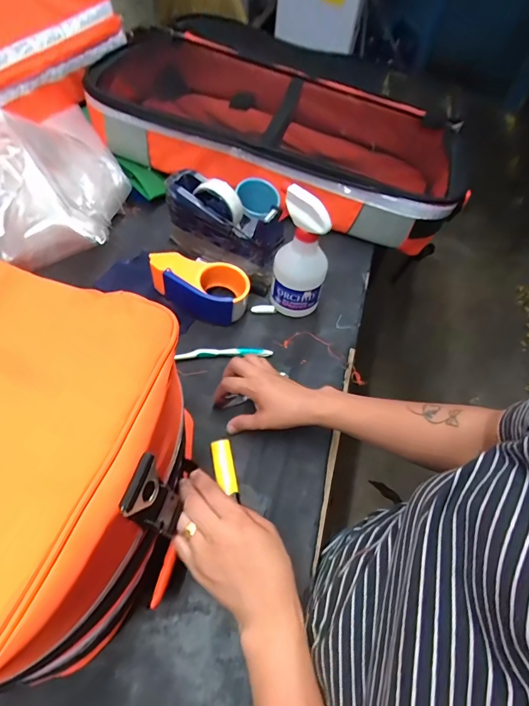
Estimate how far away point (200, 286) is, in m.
0.555
